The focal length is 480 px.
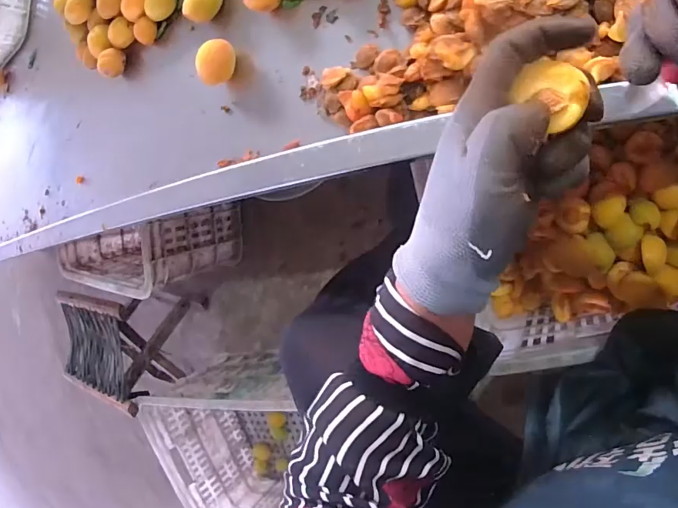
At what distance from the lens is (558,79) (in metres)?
0.206

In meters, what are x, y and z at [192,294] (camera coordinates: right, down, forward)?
(-0.357, 0.098, 1.093)

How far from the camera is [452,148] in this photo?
218 mm

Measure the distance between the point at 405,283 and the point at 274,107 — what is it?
0.985ft

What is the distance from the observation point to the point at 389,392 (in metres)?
0.277

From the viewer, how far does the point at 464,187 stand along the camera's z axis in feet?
0.679

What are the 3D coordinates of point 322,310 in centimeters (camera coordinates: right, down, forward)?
(-1.6, 4.9, 41.5)

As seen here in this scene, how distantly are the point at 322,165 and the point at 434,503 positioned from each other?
0.934 ft

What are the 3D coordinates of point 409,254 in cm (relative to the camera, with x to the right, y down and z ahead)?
(3.7, 0.0, 24.6)

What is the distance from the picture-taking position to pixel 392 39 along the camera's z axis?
14.82 inches

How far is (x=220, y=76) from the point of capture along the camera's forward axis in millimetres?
426

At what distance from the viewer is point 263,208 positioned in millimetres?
979

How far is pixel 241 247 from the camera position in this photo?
1.012 metres

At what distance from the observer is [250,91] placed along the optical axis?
1.581 ft
